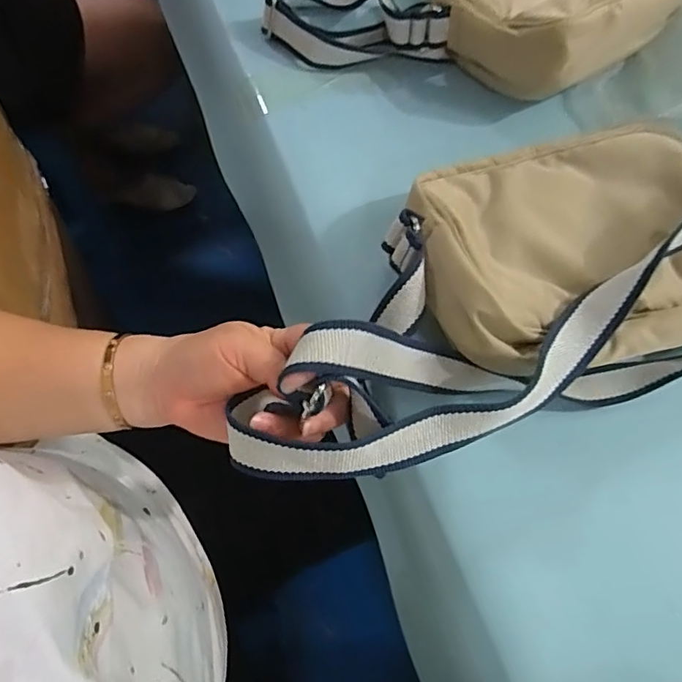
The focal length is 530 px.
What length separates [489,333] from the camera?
1.156 feet

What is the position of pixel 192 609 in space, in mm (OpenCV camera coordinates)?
(-114, 205, 378)

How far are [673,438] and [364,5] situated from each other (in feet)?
1.638

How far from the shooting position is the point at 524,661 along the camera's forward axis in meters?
0.320

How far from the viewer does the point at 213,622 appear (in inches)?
16.49

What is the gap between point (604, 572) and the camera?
1.191 ft

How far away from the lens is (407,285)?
369 millimetres

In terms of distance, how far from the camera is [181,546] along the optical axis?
438mm

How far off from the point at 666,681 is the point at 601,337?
207 mm

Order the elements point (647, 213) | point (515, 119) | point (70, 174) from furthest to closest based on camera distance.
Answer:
1. point (70, 174)
2. point (515, 119)
3. point (647, 213)

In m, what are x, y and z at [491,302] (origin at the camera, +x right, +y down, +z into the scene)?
(0.089, -0.022, 0.351)

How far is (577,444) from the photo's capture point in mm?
399

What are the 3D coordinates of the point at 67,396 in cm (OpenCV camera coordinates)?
(-18.0, 3.7, 32.5)

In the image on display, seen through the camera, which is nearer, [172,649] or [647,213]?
[172,649]

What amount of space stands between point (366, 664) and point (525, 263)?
2.653 feet

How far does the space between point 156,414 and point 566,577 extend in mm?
286

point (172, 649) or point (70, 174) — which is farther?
point (70, 174)

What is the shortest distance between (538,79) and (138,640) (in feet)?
1.761

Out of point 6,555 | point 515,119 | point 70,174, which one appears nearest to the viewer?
point 6,555

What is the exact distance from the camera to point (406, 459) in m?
0.314

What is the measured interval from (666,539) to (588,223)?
0.223 metres

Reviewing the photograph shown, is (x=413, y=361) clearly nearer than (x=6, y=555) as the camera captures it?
No

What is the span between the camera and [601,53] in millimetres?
486
